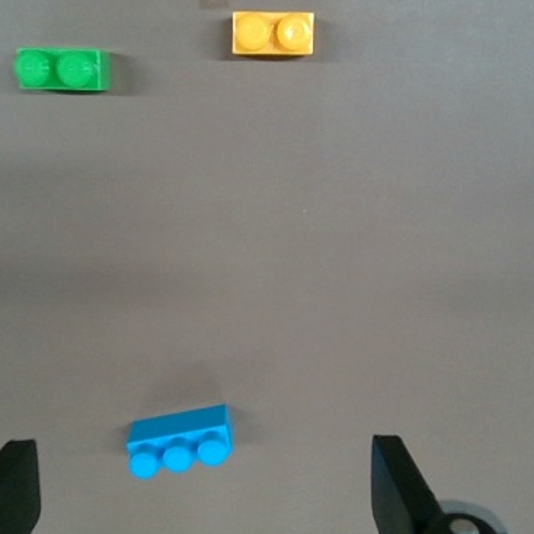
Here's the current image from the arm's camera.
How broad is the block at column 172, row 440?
Something like 2.2 inches.
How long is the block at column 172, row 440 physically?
3.8 inches or so.
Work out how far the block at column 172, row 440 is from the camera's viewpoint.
The block at column 172, row 440 sits about 20.6 inches away.
